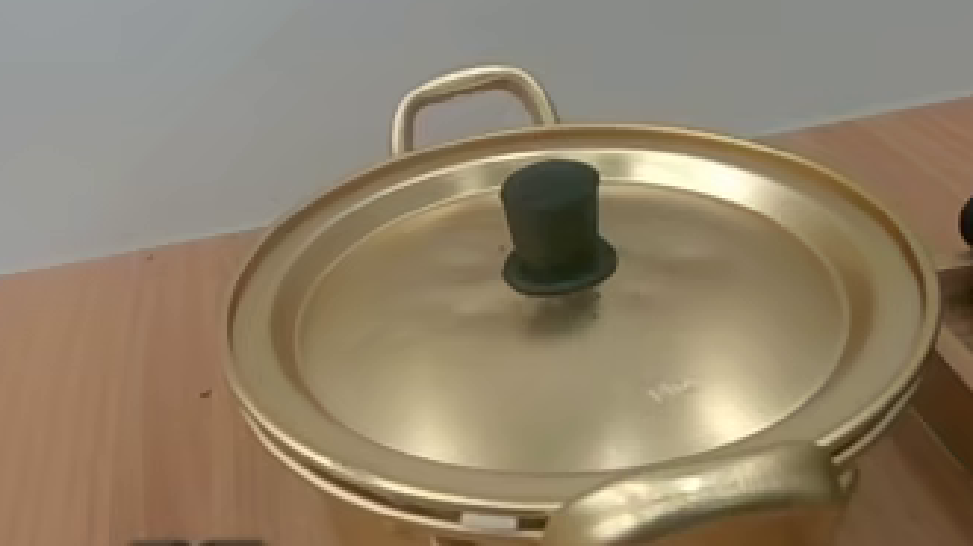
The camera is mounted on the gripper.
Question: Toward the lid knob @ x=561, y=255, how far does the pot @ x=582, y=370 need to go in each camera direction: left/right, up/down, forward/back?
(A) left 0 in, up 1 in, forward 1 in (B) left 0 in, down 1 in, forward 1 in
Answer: (A)

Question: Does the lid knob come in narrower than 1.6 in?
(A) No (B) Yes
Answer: (B)

